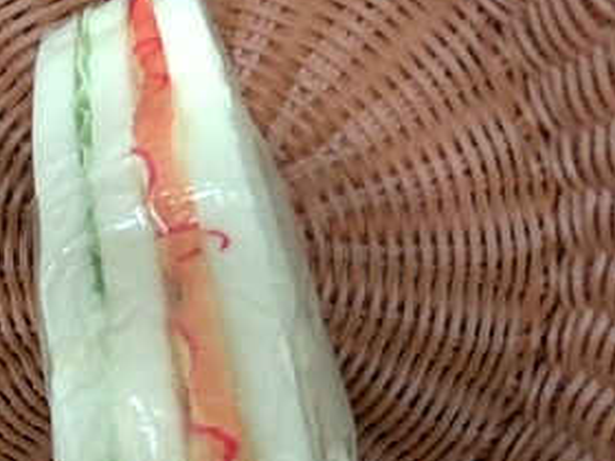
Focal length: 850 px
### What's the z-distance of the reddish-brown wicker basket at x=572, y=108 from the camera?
0.239 m

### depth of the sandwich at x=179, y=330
0.165 m

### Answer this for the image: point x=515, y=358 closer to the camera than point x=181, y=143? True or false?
false

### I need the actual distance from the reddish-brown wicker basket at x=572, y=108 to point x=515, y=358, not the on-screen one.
0.077 m

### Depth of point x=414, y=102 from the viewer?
0.244 m

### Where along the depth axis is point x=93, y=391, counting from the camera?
0.165 m

